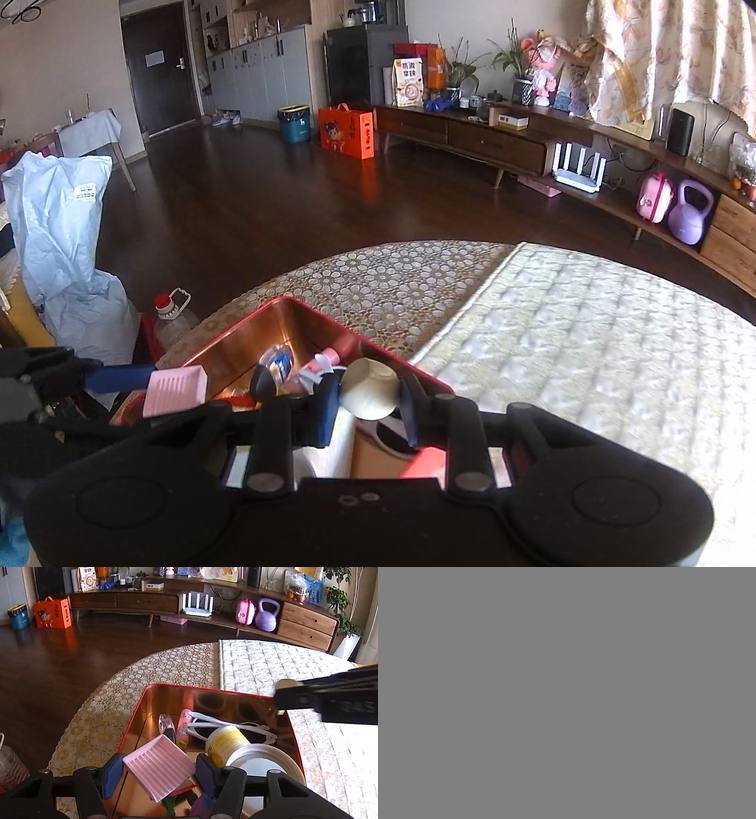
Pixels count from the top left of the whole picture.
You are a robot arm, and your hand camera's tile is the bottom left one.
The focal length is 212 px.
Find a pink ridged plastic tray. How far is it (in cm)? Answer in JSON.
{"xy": [159, 767], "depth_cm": 15.1}
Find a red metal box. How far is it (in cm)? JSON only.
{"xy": [133, 714], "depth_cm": 22.9}
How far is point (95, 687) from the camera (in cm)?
121.1
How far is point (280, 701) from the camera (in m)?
0.134
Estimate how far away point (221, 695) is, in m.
0.259
